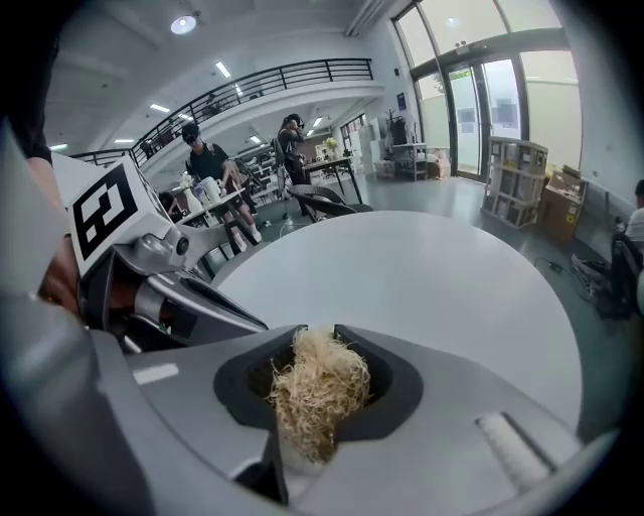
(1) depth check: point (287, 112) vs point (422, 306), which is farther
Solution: point (287, 112)
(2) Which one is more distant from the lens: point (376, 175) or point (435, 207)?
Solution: point (376, 175)
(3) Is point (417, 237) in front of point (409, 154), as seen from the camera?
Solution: yes
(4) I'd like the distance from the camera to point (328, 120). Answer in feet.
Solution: 13.7 feet
